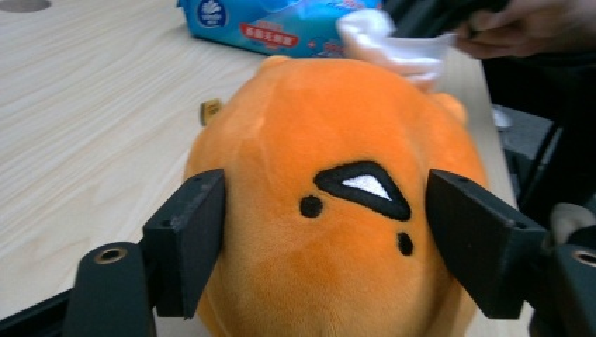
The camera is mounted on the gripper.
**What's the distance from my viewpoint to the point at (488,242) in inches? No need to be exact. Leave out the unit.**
3

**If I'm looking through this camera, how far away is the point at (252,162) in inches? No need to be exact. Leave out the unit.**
3

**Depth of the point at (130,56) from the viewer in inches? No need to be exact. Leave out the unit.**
11

